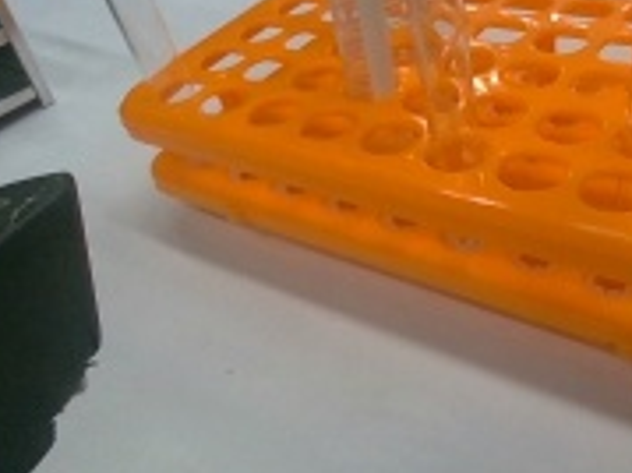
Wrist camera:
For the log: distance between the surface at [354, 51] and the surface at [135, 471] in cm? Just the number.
13
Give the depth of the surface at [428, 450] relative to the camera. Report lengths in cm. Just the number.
19
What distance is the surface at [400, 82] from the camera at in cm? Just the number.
24
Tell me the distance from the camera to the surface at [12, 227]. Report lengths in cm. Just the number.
8
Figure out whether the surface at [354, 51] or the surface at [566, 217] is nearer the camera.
surface at [566, 217]
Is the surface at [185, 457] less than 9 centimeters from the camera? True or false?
False.
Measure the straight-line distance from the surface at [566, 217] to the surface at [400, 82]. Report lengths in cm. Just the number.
8
